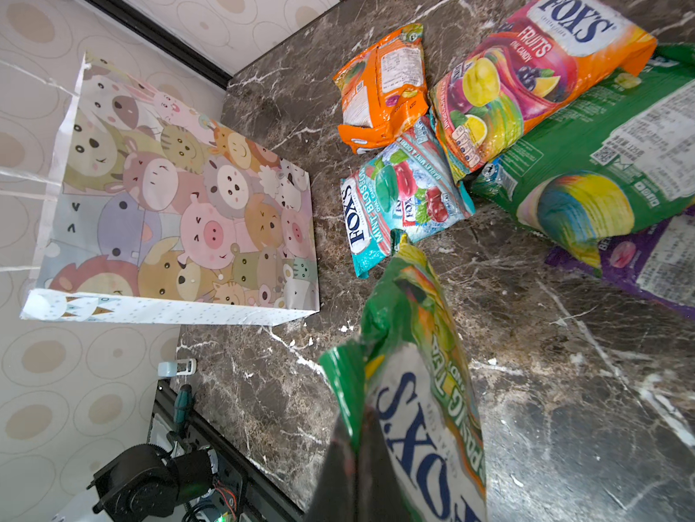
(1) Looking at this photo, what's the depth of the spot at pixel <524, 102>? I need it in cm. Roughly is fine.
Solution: 23 cm
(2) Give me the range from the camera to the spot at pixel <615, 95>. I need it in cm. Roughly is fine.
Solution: 20 cm
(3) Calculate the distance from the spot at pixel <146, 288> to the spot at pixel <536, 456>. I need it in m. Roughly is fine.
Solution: 0.34 m
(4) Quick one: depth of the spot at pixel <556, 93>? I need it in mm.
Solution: 213 mm
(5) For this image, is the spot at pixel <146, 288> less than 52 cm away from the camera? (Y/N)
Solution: Y
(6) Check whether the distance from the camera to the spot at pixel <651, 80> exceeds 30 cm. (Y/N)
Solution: N
